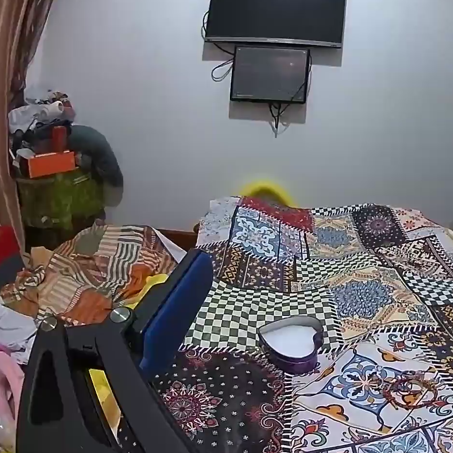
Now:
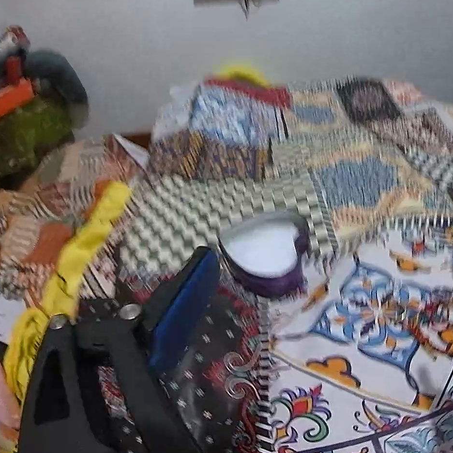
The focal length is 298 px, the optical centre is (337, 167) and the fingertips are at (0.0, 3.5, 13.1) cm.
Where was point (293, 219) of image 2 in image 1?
[312, 324]
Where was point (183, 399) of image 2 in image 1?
[228, 427]
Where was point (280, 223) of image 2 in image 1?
[303, 326]
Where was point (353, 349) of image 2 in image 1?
[346, 401]
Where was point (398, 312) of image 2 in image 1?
[378, 383]
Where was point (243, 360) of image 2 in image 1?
[273, 407]
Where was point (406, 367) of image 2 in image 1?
[377, 412]
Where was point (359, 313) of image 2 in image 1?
[352, 383]
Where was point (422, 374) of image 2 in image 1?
[387, 416]
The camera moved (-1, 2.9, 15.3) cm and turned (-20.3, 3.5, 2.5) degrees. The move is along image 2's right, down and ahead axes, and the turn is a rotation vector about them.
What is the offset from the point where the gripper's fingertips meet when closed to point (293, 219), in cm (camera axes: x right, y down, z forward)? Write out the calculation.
Match in image 1: (312, 324)
Lens distortion: too large to triangulate
Depth by eye ≈ 32.7 cm
Right of the camera ≈ -5.0 cm
Down from the camera ≈ 5.9 cm
Offset = (right, down, depth) − fingertips = (-5.0, 5.9, 32.7) − (0.0, 3.5, 13.1) = (-5.0, 2.4, 19.6) cm
Between the fingers? no
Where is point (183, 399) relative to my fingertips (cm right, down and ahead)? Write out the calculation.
Match in image 1: (228, 427)
Lens distortion: too large to triangulate
Depth by eye ≈ 15.1 cm
Right of the camera ≈ -11.7 cm
Down from the camera ≈ 17.6 cm
Offset = (right, down, depth) − fingertips = (-11.7, 17.6, 15.1) − (0.0, 3.5, 13.1) = (-11.7, 14.1, 2.0) cm
Between the fingers? no
